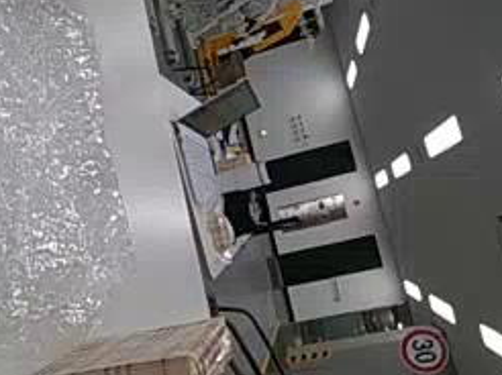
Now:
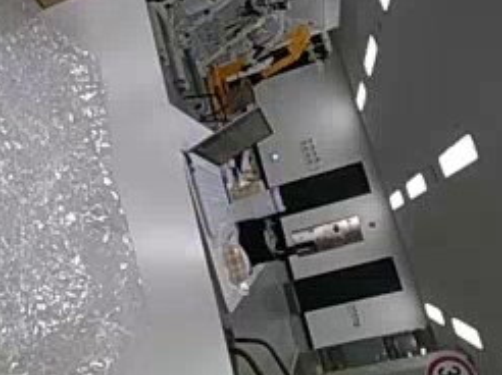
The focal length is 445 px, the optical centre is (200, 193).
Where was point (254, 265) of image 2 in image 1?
[237, 236]
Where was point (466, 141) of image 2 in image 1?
[451, 122]
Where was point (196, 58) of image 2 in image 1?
[187, 29]
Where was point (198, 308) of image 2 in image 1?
[182, 267]
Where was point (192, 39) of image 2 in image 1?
[184, 10]
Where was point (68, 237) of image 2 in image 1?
[63, 187]
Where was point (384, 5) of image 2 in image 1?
out of view
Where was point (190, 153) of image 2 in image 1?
[178, 123]
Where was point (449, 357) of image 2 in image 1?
[424, 331]
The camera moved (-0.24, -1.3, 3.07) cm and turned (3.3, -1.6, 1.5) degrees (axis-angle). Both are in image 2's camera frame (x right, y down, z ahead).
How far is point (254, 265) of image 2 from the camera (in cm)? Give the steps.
In image 1: (237, 236)
Lens distortion: small
Corrected for the turn = (237, 236) rotated by (-3.3, 1.6, -1.5) degrees = (251, 261)
Shift in y = 261 − 265 = -4 px, too small to triangulate
Depth by eye ≈ 166.9 cm
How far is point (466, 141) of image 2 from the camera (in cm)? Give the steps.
In image 1: (451, 122)
Lens distortion: small
Corrected for the turn = (451, 122) rotated by (-3.3, 1.6, -1.5) degrees = (464, 140)
Shift in x = 464 − 466 = -2 px, too small to triangulate
Depth by eye ≈ 459.8 cm
